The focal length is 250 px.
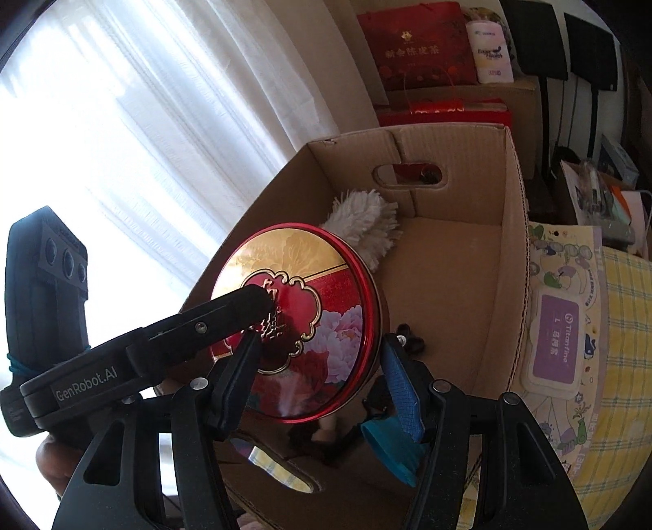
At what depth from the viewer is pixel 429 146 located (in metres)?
0.222

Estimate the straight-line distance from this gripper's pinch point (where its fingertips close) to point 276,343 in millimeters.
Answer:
25

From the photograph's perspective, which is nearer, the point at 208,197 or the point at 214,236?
the point at 208,197

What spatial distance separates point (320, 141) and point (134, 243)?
0.890 ft

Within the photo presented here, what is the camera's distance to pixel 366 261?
0.283 meters

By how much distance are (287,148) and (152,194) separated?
20.6 centimetres

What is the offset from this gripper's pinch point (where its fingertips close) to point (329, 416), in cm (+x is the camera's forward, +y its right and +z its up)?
(8.2, 0.9, -10.2)

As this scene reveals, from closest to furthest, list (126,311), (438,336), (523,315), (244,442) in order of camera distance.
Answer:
1. (523,315)
2. (244,442)
3. (438,336)
4. (126,311)

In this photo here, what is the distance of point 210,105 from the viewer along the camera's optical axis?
255mm

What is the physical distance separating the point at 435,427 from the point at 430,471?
18 mm

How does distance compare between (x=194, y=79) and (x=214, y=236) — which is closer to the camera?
(x=194, y=79)

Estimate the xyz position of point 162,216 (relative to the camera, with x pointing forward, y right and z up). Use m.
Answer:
(0.273, -0.203, 0.070)

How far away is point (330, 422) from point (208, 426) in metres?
0.181

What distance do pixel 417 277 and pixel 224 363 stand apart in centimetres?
23.7

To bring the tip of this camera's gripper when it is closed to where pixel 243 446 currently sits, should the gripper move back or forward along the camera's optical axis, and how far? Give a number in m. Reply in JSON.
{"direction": "forward", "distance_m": 0.043}

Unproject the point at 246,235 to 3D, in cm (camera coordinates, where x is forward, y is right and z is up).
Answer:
(25.6, -7.8, 3.7)

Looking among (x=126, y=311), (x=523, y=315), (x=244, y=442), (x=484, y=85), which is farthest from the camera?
(x=484, y=85)

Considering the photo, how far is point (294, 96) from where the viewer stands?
23.7 cm

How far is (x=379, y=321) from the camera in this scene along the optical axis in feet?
0.360

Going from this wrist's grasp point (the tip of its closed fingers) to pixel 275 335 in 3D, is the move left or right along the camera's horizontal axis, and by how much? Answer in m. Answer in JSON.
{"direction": "left", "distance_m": 0.023}

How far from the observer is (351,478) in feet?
0.557

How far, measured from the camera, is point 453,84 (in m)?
0.362

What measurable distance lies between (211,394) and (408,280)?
0.811 ft

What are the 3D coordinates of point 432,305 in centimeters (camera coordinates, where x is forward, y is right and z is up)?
(24.4, 11.9, -3.6)

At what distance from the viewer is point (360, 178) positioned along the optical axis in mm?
306

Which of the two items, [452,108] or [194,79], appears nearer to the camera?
[194,79]

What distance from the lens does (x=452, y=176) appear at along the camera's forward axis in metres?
0.236
